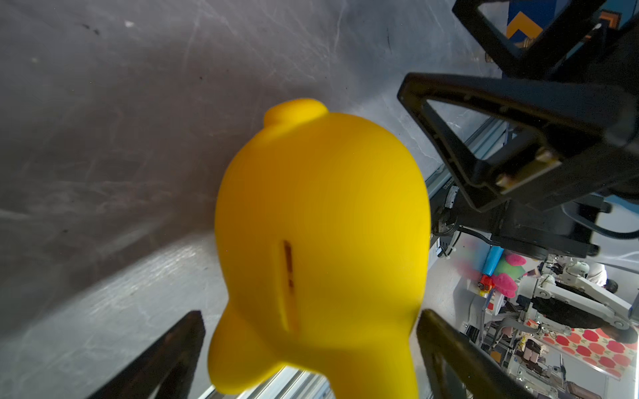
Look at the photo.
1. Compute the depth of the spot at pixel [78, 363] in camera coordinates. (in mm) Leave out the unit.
111
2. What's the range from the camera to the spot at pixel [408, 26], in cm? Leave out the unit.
22.5
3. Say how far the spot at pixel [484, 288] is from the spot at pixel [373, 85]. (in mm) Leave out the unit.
726
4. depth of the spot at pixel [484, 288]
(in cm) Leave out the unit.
65.7
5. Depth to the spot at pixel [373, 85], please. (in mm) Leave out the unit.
208
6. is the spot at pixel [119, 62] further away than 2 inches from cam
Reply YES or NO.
YES
